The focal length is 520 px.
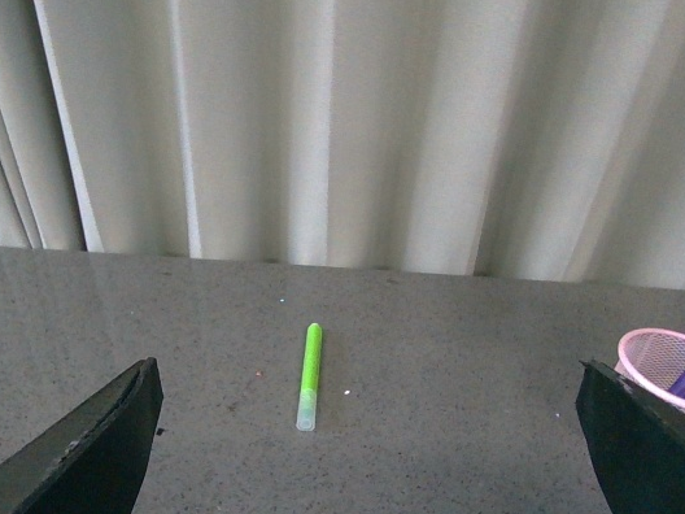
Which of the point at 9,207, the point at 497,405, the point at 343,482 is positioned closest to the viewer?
the point at 343,482

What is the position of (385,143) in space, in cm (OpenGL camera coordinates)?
(5.0, 13.2, -61.3)

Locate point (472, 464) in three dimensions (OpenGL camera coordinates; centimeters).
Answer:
(10.6, -16.9, -42.1)

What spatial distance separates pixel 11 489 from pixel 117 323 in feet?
1.734

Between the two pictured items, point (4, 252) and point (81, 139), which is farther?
point (4, 252)

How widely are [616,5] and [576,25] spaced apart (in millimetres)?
39

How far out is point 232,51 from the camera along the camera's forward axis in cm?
55.9

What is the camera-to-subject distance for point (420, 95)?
58.7cm

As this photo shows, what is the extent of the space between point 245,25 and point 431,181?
271 mm

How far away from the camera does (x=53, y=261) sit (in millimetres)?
653

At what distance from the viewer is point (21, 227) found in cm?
66.7

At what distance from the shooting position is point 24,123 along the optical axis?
57.7 cm

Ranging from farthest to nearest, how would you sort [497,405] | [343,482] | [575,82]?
[575,82]
[497,405]
[343,482]

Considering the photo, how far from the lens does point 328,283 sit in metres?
0.648

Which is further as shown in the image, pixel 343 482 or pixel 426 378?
pixel 426 378

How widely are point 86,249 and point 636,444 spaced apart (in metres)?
0.728

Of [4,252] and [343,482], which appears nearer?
[343,482]

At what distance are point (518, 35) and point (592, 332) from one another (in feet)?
1.092

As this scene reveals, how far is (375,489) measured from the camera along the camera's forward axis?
1.280ft

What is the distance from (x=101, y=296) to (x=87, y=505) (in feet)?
1.884

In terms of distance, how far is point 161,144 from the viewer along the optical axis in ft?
2.078

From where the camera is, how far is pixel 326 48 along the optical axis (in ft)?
1.778

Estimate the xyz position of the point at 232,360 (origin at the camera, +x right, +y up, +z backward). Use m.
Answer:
(-0.109, -0.103, -0.509)
